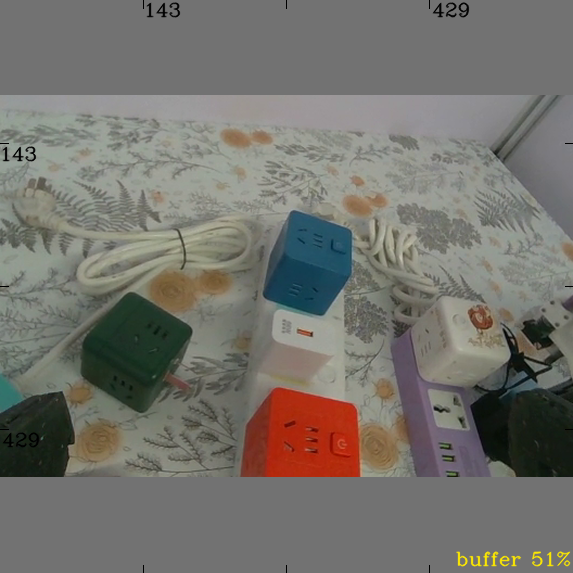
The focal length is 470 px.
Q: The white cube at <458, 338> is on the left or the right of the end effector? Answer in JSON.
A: {"result": "right"}
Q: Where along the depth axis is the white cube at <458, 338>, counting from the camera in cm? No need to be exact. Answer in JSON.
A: {"result_cm": 38}
